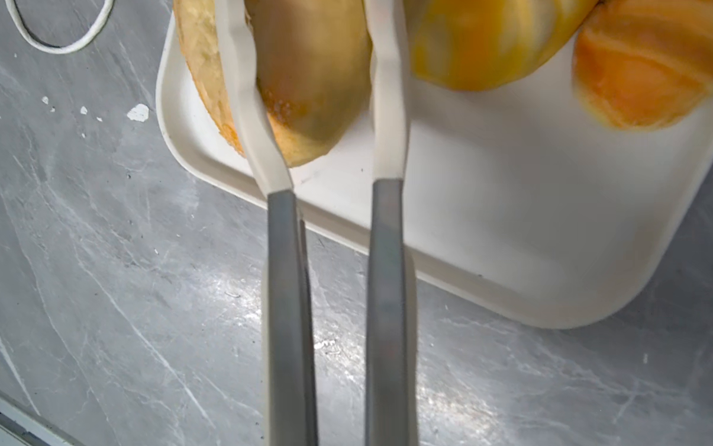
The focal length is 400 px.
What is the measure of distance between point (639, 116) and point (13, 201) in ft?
1.039

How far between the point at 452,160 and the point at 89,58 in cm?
19.9

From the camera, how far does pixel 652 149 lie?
6.18 inches

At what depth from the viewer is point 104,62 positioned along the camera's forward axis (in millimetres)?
215

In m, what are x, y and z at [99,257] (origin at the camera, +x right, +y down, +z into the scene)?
(-0.147, 0.019, 0.221)

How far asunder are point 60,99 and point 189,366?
0.158 metres

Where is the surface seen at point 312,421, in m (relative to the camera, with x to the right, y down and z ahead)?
(-0.008, 0.034, 0.070)

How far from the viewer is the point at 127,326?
8.62 inches

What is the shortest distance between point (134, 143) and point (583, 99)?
0.209 m

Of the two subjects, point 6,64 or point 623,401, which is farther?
point 6,64

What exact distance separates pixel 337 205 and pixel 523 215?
0.259 feet

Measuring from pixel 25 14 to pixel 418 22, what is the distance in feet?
0.756

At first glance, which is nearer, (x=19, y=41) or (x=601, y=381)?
(x=601, y=381)

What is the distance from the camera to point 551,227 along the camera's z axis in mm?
166

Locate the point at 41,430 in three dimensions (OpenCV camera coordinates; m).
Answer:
(-0.202, 0.125, 0.236)

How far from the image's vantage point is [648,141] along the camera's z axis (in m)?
0.157

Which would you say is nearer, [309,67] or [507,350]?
[309,67]

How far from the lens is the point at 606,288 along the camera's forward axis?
159 mm

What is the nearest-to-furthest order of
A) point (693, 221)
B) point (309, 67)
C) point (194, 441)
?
1. point (309, 67)
2. point (693, 221)
3. point (194, 441)

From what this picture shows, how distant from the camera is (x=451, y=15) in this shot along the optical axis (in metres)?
0.129

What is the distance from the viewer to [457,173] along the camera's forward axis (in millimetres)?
173

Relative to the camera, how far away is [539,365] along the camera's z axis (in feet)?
0.559

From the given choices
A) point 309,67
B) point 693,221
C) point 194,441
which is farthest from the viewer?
point 194,441
